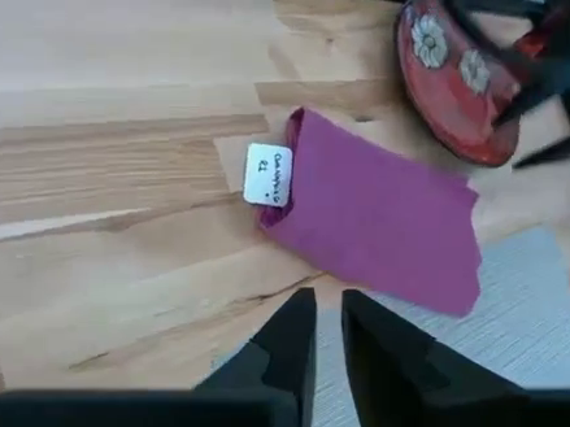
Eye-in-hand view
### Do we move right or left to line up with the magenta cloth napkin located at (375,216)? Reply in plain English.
With the gripper as reference, the magenta cloth napkin sits to the right.

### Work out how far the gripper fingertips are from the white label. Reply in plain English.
The straight-line distance between the gripper tips and the white label is 243mm.

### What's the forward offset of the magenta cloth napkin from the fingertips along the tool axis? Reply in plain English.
Looking down the gripper's axis, the fingertips are behind the magenta cloth napkin by 277mm.

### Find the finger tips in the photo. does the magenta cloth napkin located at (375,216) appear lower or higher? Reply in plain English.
In the photo, the magenta cloth napkin located at (375,216) appears higher than the finger tips.

